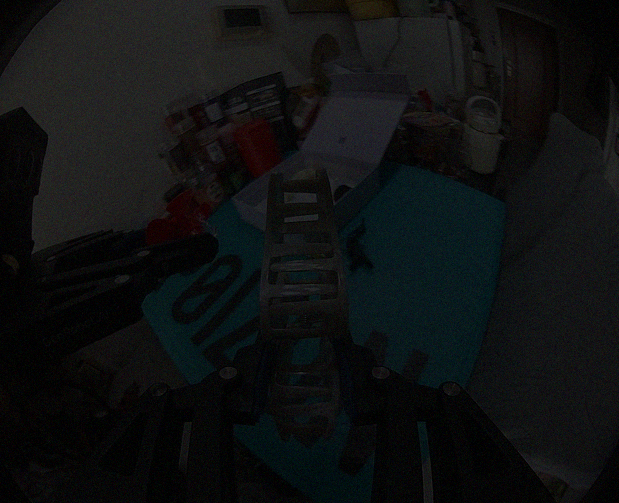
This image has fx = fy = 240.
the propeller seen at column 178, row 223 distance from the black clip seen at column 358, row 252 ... 28 centimeters
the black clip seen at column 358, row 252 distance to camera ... 36 centimeters
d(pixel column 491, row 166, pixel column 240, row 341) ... 66 centimeters
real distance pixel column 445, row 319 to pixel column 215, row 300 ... 36 centimeters
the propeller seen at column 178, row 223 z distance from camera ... 13 centimeters
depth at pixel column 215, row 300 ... 39 centimeters
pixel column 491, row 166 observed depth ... 41 centimeters
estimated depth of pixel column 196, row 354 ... 32 centimeters
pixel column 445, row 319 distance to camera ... 27 centimeters
